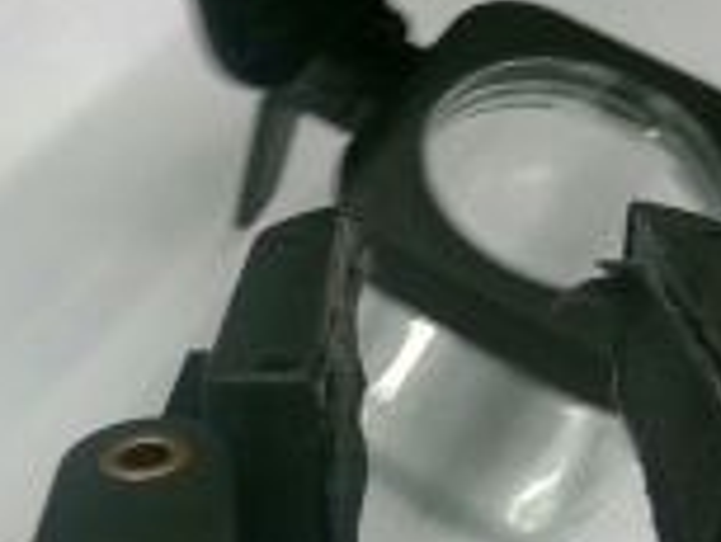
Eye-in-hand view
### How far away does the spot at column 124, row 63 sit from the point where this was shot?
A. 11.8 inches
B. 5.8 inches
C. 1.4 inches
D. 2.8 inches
A

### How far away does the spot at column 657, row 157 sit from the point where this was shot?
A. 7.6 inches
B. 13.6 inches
A

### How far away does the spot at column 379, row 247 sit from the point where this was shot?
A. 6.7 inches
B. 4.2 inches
A

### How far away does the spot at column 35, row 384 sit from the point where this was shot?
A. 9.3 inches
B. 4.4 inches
A

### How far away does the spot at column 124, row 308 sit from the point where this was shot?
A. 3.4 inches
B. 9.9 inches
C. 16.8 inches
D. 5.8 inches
B

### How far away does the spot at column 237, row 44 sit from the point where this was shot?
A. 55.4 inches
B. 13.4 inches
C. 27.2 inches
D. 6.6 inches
D

